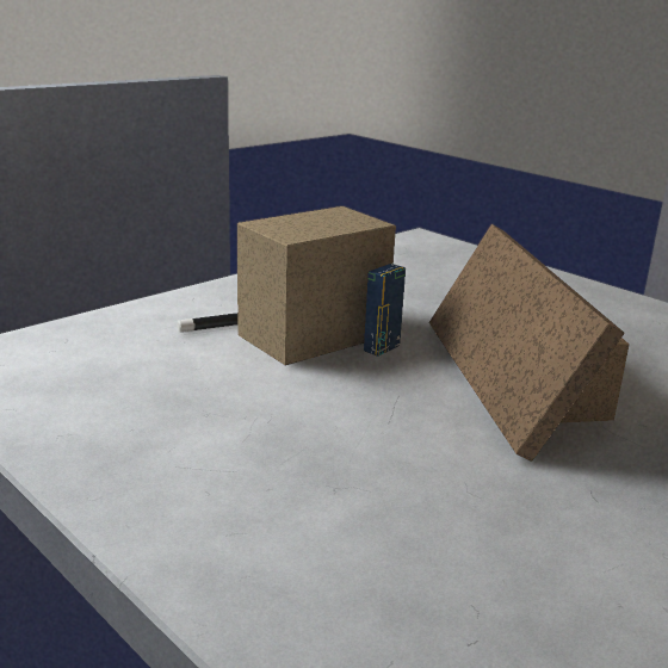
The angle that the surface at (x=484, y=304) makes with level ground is 62°.
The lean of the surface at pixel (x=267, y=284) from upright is 0°.
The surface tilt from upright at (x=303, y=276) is 0°.
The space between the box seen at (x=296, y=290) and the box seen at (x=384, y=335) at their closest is 5 mm.
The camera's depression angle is 23°.
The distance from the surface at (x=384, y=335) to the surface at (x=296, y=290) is 71 mm.
